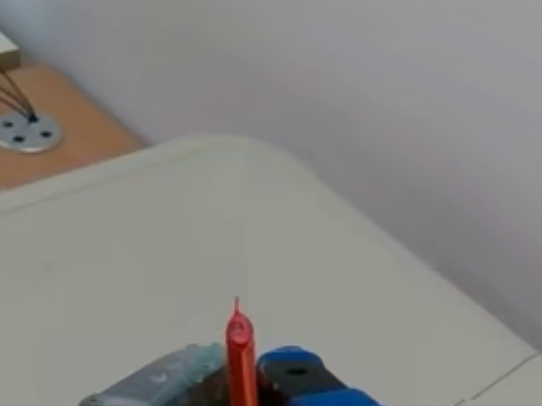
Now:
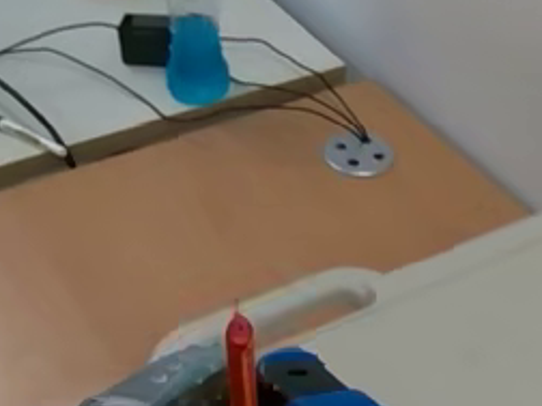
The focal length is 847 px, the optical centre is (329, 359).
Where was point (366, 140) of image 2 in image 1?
[34, 119]
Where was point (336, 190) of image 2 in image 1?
[0, 164]
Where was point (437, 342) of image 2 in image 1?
[13, 258]
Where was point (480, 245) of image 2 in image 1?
[70, 179]
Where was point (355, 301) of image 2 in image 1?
out of view
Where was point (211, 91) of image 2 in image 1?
out of view
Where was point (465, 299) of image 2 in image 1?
[47, 223]
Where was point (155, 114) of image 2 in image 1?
out of view
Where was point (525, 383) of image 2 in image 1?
[93, 291]
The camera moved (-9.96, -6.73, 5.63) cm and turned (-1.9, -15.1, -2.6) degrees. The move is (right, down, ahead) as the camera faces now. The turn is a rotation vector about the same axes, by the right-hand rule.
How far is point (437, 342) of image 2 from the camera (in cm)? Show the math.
In image 1: (13, 258)
Lens distortion: small
Corrected for the turn = (13, 258) rotated by (1.9, 15.1, 2.6) degrees = (254, 227)
Shift in x = 254 - 437 = -183 px
Pixels from centre = 254 - 329 = -75 px
Depth = (focal length · move right - pixels from centre · move ahead) / shift = (847 · (-9.96) - (-75) · 5.63) / (-183) = (-8436.12 - (-422.25)) / (-183) = -8013.87 / (-183) = 43.8 cm
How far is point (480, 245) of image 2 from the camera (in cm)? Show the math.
In image 1: (70, 179)
Lens distortion: small
Corrected for the turn = (70, 179) rotated by (1.9, 15.1, 2.6) degrees = (308, 151)
Shift in x = 308 - 480 = -172 px
Pixels from centre = 308 - 329 = -21 px
Depth = (focal length · move right - pixels from centre · move ahead) / shift = (847 · (-9.96) - (-21) · 5.63) / (-172) = (-8436.12 - (-118.23)) / (-172) = -8317.89 / (-172) = 48.4 cm
